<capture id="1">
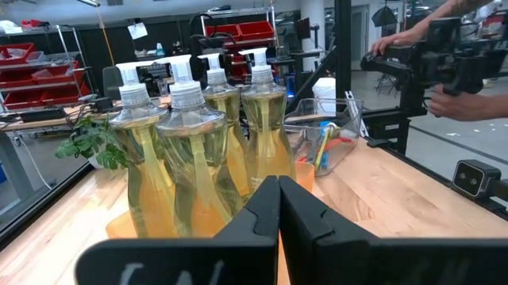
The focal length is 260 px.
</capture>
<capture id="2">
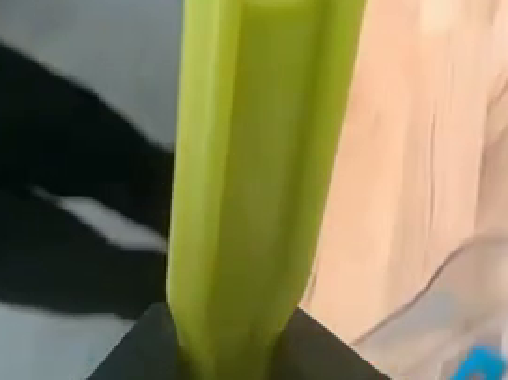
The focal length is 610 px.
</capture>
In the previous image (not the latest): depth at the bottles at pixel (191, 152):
8.9 inches
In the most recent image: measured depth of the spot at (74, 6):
77.6 inches
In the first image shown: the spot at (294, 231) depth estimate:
3.1 inches
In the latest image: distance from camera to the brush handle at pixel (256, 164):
3.2 inches
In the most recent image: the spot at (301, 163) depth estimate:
3.2 inches
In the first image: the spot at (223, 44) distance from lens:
24.2 inches
